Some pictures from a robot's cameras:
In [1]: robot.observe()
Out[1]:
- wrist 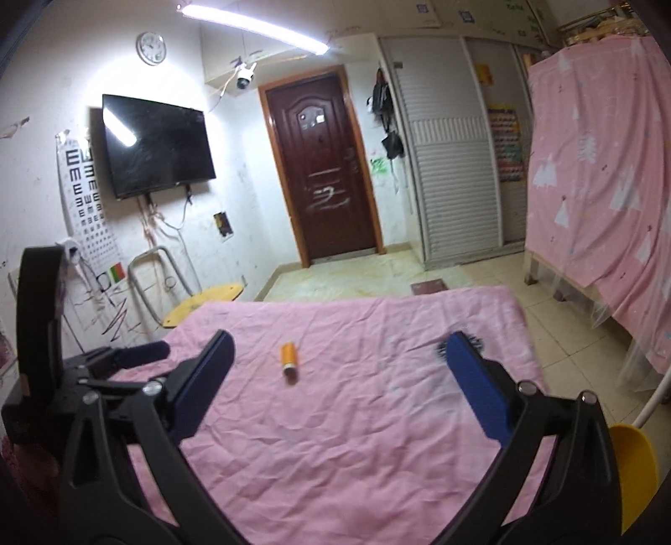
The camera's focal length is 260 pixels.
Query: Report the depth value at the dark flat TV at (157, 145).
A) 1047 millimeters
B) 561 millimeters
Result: A)
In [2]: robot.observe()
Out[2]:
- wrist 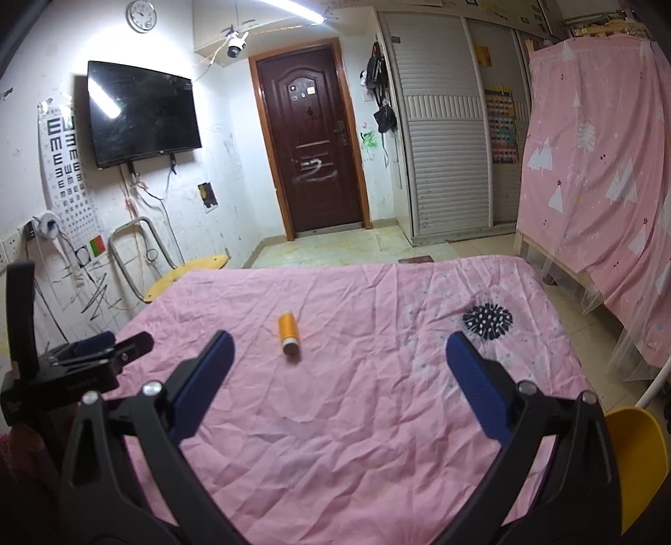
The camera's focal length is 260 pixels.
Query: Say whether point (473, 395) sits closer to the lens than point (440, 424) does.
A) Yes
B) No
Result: A)
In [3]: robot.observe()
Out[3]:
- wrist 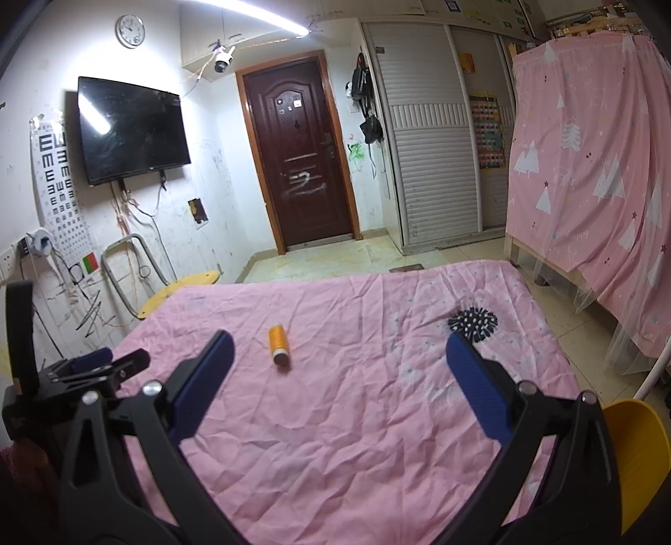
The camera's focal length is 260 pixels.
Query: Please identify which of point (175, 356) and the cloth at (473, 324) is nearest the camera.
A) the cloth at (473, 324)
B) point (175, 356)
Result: A)
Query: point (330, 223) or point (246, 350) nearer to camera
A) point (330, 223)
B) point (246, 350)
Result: B)
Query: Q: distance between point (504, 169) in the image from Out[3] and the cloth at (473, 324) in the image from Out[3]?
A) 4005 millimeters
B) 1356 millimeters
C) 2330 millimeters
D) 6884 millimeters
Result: C)
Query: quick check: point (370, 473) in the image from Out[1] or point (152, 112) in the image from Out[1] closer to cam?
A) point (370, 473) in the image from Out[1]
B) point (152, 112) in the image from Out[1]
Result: A)
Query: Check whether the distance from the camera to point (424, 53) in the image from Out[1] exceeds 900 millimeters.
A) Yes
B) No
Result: A)
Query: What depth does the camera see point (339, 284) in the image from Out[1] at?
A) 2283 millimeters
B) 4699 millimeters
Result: A)
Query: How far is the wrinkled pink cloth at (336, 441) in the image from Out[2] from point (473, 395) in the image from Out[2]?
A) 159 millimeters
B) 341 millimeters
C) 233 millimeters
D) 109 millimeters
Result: D)
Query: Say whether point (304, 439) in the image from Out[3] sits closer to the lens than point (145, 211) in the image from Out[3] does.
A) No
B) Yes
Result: B)
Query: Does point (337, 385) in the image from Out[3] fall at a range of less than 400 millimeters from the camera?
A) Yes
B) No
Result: A)
